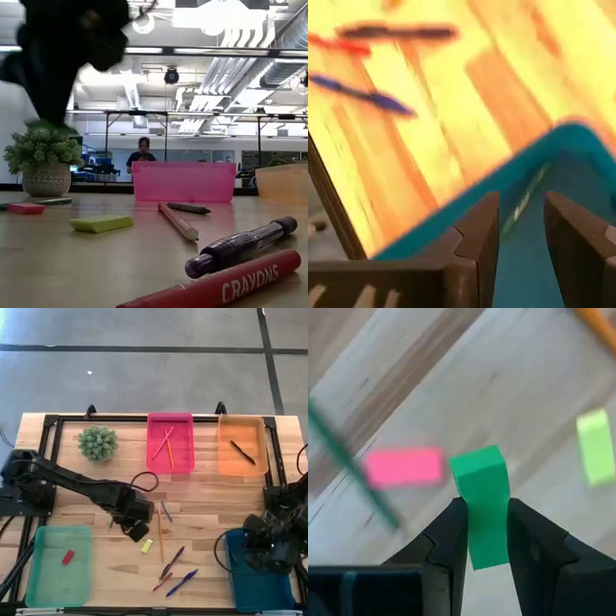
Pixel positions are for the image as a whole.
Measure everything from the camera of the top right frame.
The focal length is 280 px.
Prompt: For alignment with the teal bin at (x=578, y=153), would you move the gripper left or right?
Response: right

